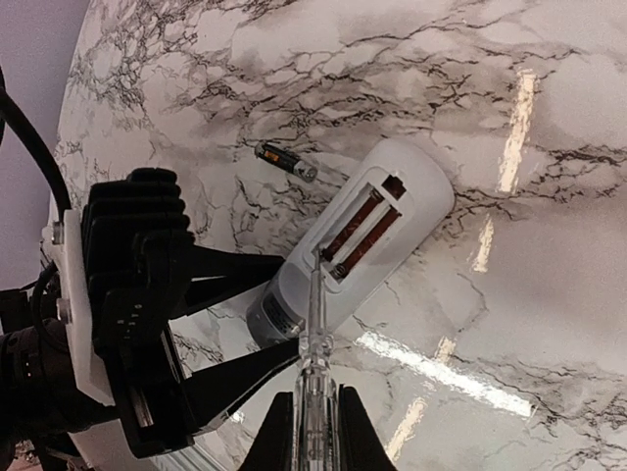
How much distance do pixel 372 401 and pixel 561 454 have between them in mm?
112

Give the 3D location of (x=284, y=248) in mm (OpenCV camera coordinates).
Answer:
(-13, 9, 200)

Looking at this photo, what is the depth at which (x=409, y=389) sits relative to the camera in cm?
15.9

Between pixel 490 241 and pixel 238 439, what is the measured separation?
0.779 feet

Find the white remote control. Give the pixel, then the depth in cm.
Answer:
(367, 231), 15.2 cm

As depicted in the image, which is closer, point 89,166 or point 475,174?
point 475,174

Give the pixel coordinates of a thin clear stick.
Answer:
(314, 343)

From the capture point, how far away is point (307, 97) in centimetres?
18.6

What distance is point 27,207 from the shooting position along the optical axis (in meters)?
0.528

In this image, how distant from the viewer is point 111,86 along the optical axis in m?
0.341

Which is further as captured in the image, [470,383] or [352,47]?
[352,47]

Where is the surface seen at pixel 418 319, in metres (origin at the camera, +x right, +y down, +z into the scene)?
(0.056, 0.042, 0.156)

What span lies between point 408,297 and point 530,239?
65 millimetres

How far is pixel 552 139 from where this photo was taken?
0.382 feet

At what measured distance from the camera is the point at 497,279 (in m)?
0.134

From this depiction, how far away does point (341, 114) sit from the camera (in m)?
0.175

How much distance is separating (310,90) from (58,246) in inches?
6.08

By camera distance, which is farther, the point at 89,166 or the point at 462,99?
the point at 89,166

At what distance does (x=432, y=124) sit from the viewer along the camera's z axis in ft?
0.484
